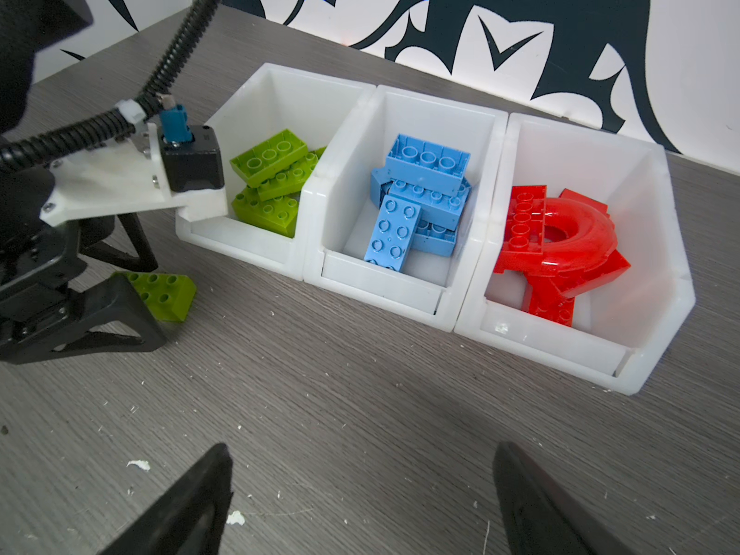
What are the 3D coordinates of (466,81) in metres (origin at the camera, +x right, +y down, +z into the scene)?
(0.148, -0.282, 0.480)

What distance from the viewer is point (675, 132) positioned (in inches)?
15.45

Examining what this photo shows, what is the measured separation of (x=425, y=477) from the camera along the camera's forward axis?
0.661 feet

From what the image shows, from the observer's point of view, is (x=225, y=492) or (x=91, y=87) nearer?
(x=225, y=492)

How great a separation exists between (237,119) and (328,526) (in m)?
0.311

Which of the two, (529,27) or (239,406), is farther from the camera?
(529,27)

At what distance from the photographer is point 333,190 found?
225 millimetres

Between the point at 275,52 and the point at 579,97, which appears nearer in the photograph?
the point at 579,97

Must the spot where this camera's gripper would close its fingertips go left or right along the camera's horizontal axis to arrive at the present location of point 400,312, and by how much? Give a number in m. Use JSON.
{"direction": "right", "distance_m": 0.024}

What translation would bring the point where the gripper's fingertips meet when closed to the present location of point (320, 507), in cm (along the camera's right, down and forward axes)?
(-2.9, 8.4, 9.9)

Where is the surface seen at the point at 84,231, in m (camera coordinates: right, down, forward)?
(-0.167, -0.025, 0.180)

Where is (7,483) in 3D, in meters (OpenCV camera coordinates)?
(-0.238, 0.127, 0.199)

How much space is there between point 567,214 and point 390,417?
0.665 ft

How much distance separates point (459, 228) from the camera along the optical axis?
0.273m

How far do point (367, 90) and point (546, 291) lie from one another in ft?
0.738

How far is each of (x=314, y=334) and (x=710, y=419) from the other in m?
0.294

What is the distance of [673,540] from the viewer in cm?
18.8

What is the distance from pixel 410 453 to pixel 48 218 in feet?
0.803

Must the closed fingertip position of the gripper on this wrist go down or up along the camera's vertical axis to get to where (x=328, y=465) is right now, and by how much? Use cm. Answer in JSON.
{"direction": "down", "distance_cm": 6.6}

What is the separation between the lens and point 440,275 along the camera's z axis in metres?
0.276

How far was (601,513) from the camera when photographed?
0.194 m

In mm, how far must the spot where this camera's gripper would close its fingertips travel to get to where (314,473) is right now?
133

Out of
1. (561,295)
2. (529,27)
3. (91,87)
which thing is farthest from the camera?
(91,87)

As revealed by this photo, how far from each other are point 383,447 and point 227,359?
0.435ft

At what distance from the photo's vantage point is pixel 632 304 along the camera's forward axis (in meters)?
0.214

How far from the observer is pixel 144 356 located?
0.794ft

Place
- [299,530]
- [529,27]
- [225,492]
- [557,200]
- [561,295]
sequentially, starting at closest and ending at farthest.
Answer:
[225,492] → [299,530] → [561,295] → [557,200] → [529,27]
